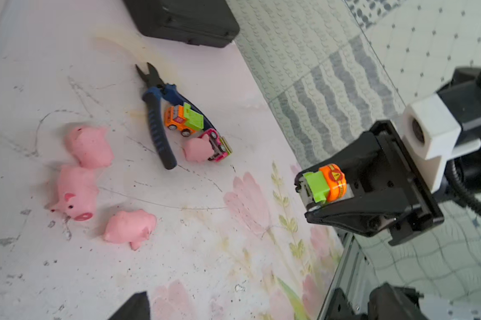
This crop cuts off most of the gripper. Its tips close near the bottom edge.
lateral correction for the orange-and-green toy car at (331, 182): Right
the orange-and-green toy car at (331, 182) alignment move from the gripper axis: Right 5.4 centimeters, then down 4.0 centimeters
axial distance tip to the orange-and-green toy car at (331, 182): 13.3 centimeters
